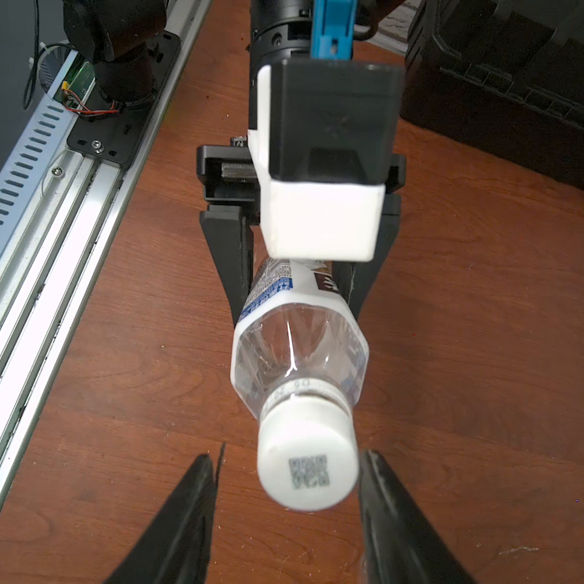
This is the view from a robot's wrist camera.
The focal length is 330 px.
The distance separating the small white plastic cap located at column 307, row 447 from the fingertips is 1.9 cm.
